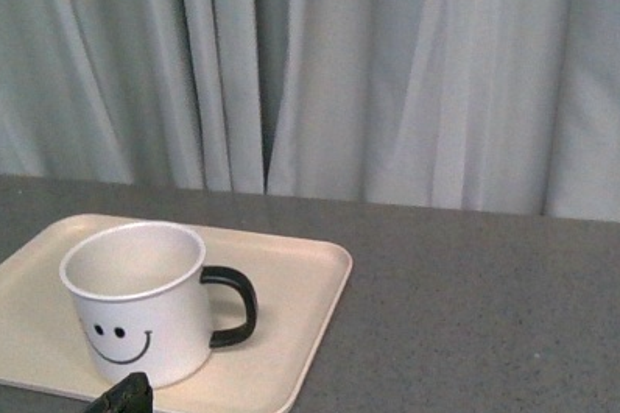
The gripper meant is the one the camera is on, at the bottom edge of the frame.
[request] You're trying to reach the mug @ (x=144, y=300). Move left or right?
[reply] Left
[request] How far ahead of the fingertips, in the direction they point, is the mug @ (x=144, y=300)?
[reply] 24.2 centimeters
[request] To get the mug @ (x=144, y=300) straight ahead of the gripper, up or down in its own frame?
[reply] Down
